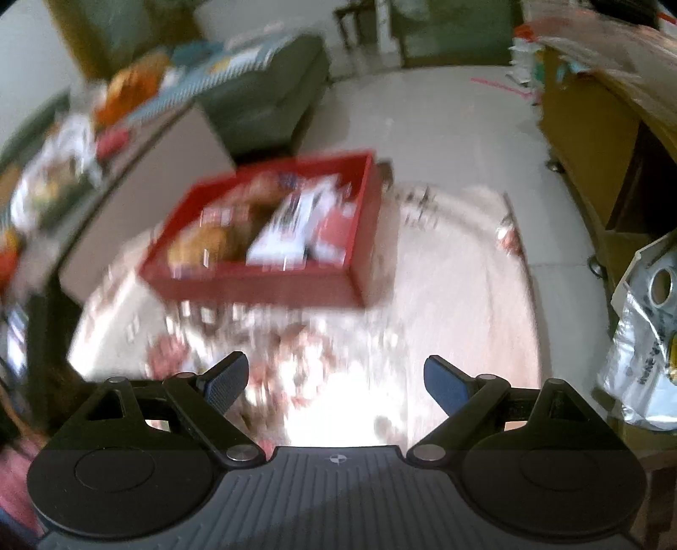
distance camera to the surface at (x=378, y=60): 166.7 cm
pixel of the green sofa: (x=262, y=97)
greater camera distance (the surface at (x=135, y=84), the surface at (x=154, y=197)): the surface at (x=135, y=84)
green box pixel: not in the image
